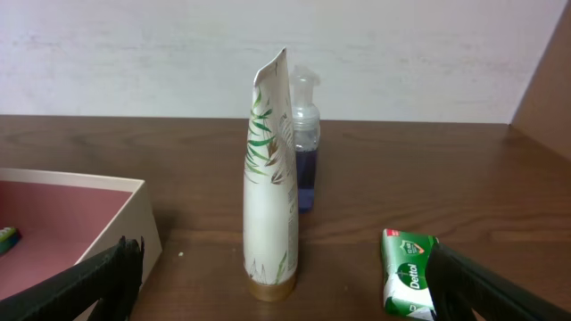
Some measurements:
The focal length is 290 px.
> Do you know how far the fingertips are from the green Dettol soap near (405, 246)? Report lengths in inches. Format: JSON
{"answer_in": 9.4}
